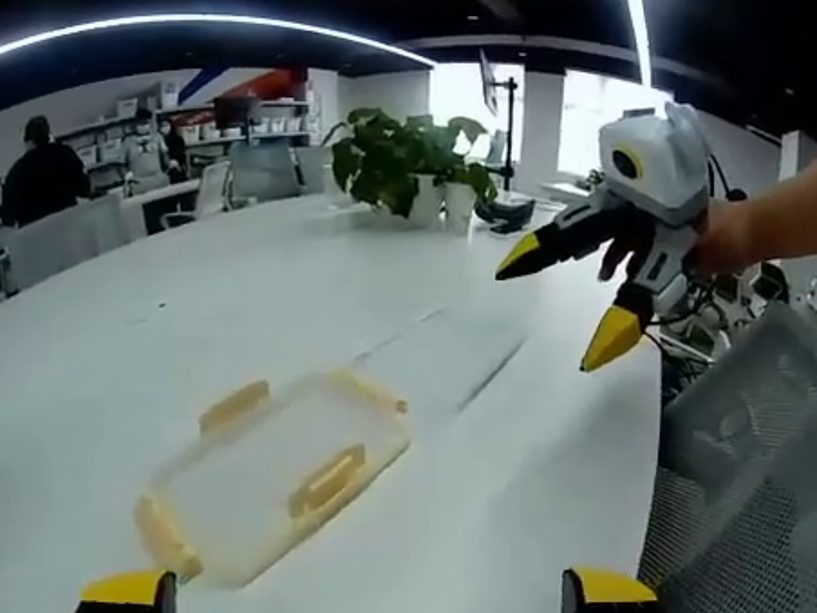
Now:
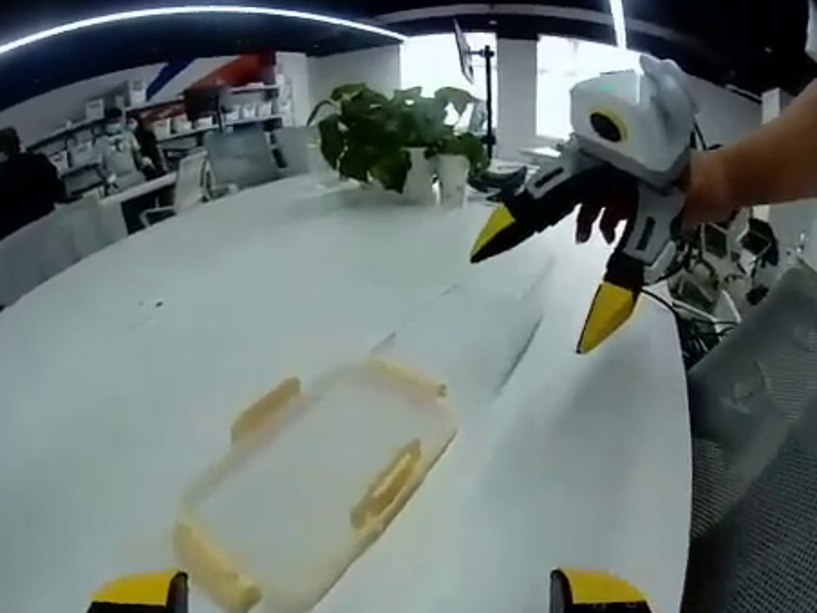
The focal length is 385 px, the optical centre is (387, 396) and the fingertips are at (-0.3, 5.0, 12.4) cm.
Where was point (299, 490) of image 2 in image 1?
[253, 481]
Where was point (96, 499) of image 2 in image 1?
[77, 474]
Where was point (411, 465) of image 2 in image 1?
[352, 467]
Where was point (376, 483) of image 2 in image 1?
[314, 478]
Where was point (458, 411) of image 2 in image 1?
[413, 426]
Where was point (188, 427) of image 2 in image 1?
[167, 418]
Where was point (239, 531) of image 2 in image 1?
[194, 510]
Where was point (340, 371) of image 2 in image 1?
[309, 380]
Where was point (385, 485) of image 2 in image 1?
[323, 481]
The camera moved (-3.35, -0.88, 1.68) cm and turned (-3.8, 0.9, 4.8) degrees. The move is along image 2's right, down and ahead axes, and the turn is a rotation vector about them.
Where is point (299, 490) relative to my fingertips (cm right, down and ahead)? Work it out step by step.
Same point in image 1: (253, 481)
Lens distortion: too large to triangulate
Depth ≈ 22.3 cm
Right of the camera ≈ -5.4 cm
Down from the camera ≈ 5.7 cm
From the fingertips = (right, down, depth) − fingertips = (-5.4, 5.7, 22.3) − (-0.3, 5.0, 12.4) = (-5.1, 0.7, 9.9) cm
Is that point where the fingertips would close? no
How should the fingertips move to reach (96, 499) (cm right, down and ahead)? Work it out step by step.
Same point in image 1: (77, 474)
Lens distortion: too large to triangulate
Depth ≈ 20.9 cm
Right of the camera ≈ -20.8 cm
Down from the camera ≈ 7.4 cm
From the fingertips = (right, down, depth) − fingertips = (-20.8, 7.4, 20.9) − (-0.3, 5.0, 12.4) = (-20.5, 2.4, 8.5) cm
Is that point where the fingertips would close? no
